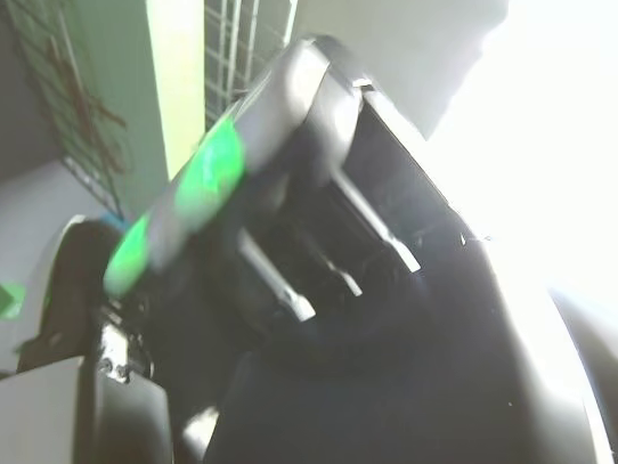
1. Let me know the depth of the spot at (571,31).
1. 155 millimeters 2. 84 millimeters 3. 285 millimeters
3
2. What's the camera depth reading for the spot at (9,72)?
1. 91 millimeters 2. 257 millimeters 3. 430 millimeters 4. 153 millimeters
2
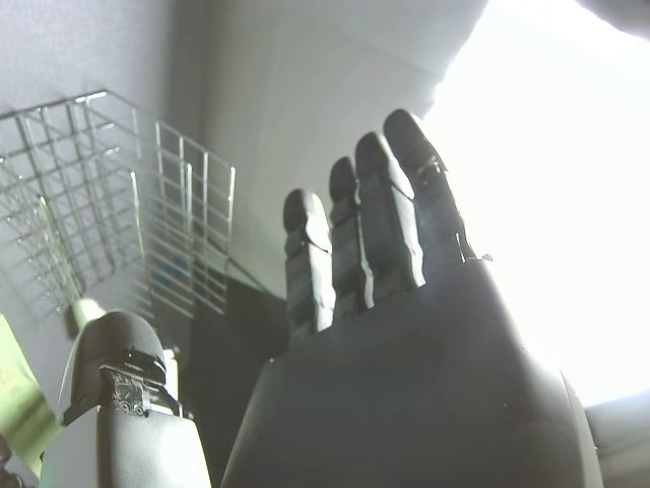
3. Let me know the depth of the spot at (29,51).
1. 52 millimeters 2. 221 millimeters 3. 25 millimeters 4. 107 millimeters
2
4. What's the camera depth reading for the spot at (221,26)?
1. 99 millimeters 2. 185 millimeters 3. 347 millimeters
3
